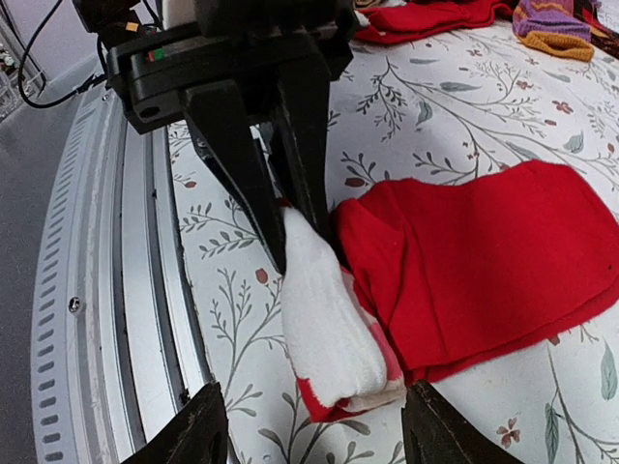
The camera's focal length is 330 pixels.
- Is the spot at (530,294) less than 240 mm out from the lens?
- Yes
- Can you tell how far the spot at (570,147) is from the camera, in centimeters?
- In this image, the depth of the spot at (570,147) is roughly 16.1 cm.
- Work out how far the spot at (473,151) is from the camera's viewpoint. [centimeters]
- In this image, the depth of the spot at (473,151) is roughly 17.3 cm.
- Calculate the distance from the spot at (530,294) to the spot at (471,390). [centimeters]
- The estimated distance from the spot at (471,390) to the spot at (530,294) is 4.7 cm.
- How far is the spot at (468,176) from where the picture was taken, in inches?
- The spot at (468,176) appears at a camera distance of 6.4 in.
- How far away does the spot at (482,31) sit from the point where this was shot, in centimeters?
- The distance between the lens and the spot at (482,31) is 25.6 cm.
